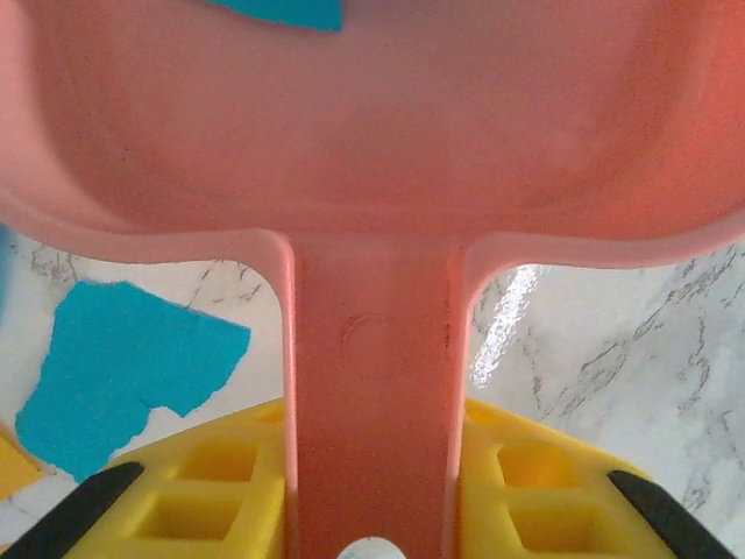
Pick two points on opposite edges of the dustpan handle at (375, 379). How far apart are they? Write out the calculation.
Physical size ~ 4.1 cm
Opposite edges: (371, 534), (379, 237)
Size in the image = sqrt((379 - 371)**2 + (534 - 237)**2) = 297 px
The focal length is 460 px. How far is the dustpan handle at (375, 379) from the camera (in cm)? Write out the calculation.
Distance = focal length * physical size / size in the image = 460 * 4.1 / 297 = 6.4 cm
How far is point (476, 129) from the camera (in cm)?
9.4
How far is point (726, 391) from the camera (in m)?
0.140
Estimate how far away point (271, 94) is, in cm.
9.2
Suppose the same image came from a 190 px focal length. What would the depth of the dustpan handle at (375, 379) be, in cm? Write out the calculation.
Distance = focal length * physical size / size in the image = 190 * 4.1 / 297 = 2.6 cm
